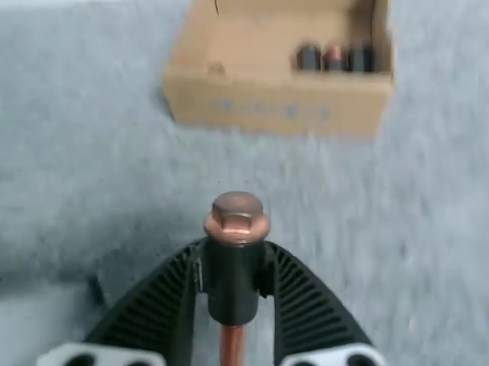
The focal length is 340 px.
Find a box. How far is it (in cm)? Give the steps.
Location: (230, 76)
Endpoints: (166, 68), (393, 68)
Apparent size = 393 - 166 = 227 px
True size ≈ 15.3 cm
Depth = focal length × true size / apparent size = 340 × 15.3 / 227 = 22.9 cm
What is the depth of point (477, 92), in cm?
26.2
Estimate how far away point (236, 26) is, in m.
0.344
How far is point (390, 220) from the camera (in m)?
0.215
